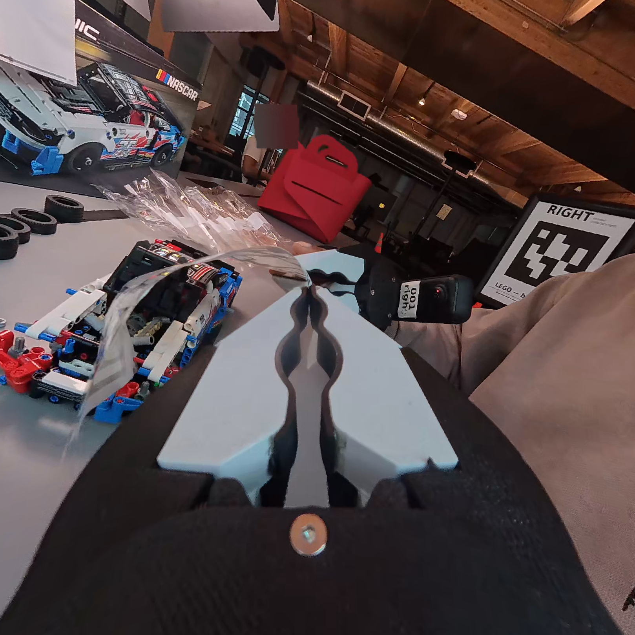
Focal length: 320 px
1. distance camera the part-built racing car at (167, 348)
24.6 centimeters
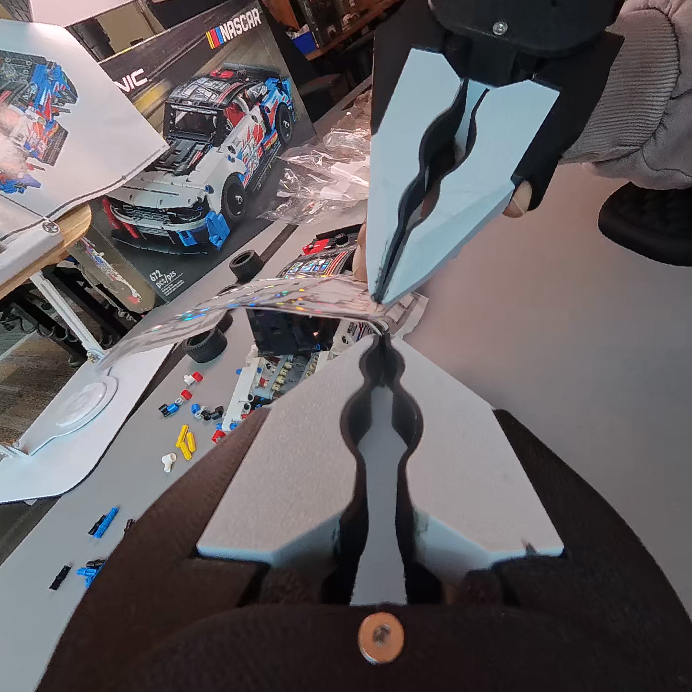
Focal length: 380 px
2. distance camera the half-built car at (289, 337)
29.6 centimeters
